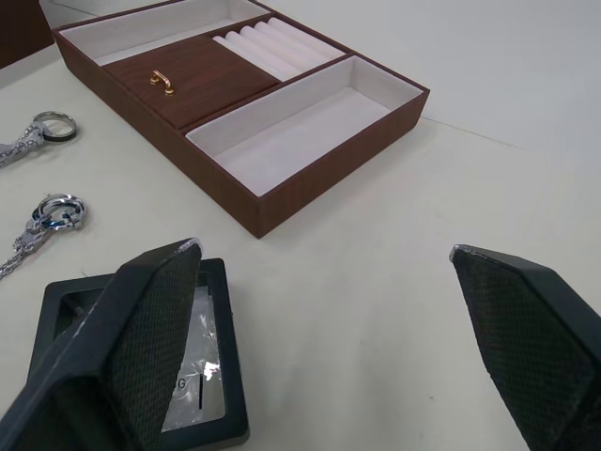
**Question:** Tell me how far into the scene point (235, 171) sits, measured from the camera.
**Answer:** Around 20.6 centimeters.

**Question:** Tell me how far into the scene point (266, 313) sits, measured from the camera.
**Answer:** Around 15.4 centimeters.

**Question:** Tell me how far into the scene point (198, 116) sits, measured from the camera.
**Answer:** Around 20.0 centimeters.

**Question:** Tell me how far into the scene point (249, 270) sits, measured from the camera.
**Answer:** Around 16.7 centimeters.

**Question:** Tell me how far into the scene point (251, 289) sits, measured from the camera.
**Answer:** Around 16.0 centimeters.

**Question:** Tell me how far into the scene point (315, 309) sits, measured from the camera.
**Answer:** Around 15.7 centimeters.

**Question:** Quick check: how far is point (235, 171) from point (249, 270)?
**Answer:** About 6.6 centimeters apart.

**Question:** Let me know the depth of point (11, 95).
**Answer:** That's 23.4 centimeters.

